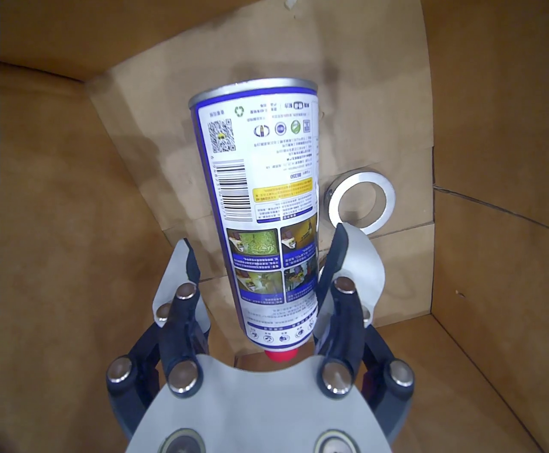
[INFO] depth at the spray can at (266, 193): 9 cm
[INFO] camera proximity the surface at (445, 89) vs the surface at (393, 228): the surface at (445, 89)
[INFO] the surface at (429, 169) z distance from camera: 17 cm
[INFO] the surface at (478, 105) z distance from camera: 11 cm
[INFO] camera-to-surface at (48, 277) distance: 9 cm
[INFO] depth at the surface at (415, 392): 16 cm
[INFO] range to the surface at (417, 278): 21 cm
[INFO] Distance (the surface at (393, 228), the spray can at (266, 193)): 15 cm
